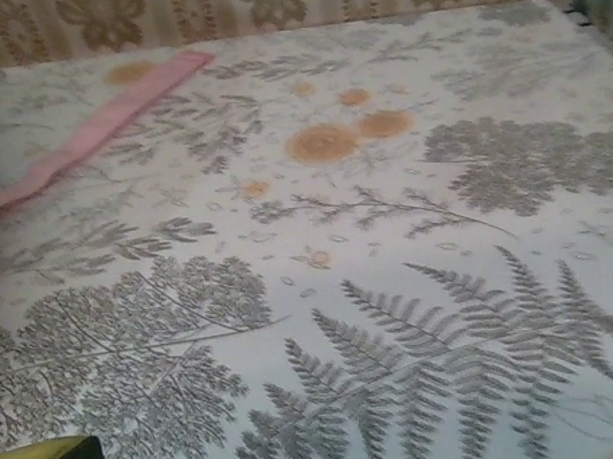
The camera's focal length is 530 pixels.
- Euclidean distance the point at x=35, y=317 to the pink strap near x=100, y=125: 14.8 cm
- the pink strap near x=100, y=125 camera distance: 34.4 cm
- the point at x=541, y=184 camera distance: 26.2 cm
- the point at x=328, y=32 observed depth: 42.7 cm
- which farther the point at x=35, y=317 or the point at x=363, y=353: the point at x=35, y=317
